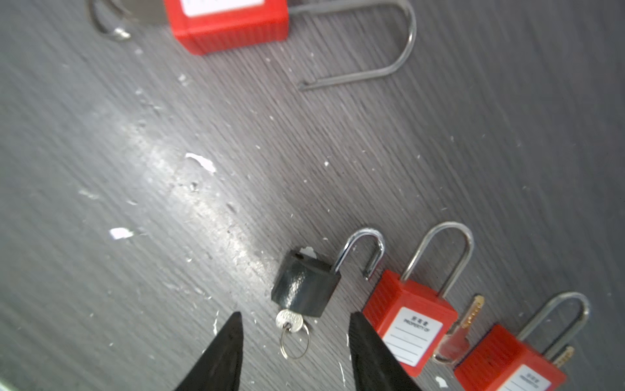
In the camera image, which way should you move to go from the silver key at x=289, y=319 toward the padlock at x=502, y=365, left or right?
right
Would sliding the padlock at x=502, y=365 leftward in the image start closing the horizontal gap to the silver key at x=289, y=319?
yes
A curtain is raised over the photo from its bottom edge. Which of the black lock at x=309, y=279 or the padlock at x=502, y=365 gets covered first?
the padlock
